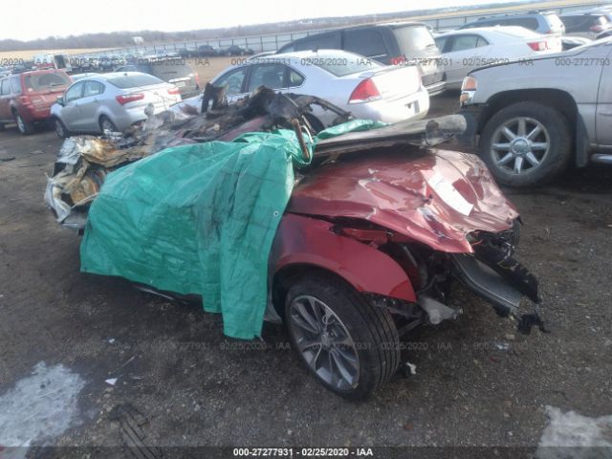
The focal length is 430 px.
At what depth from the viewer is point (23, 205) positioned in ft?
22.3

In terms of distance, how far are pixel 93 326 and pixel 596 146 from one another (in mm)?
5018

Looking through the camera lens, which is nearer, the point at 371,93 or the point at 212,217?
the point at 212,217

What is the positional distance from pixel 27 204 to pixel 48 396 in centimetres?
510

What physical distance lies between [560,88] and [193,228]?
4028 millimetres

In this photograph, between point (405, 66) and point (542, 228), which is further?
point (405, 66)

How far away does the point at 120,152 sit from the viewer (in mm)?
4703

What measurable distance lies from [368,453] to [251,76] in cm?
609

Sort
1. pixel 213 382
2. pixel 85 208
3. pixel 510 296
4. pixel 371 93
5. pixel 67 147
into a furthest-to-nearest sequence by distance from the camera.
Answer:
pixel 371 93 → pixel 67 147 → pixel 85 208 → pixel 213 382 → pixel 510 296

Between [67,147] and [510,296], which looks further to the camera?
[67,147]

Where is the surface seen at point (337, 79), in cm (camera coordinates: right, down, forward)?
(45, -215, 619)

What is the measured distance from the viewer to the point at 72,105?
10.8 meters

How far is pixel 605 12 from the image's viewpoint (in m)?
15.5

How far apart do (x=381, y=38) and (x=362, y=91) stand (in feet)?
11.9

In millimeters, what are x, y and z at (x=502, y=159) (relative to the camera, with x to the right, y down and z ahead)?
(2289, -819, 5023)

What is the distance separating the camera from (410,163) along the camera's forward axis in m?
2.86

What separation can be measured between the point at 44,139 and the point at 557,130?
13.3m

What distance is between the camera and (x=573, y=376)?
8.14 ft

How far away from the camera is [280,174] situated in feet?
8.28

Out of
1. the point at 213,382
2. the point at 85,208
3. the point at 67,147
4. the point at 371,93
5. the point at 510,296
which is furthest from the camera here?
the point at 371,93

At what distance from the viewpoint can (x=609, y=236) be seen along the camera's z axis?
152 inches

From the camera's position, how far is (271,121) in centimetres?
419

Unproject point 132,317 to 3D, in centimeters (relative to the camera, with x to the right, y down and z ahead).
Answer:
(-141, 72, 351)
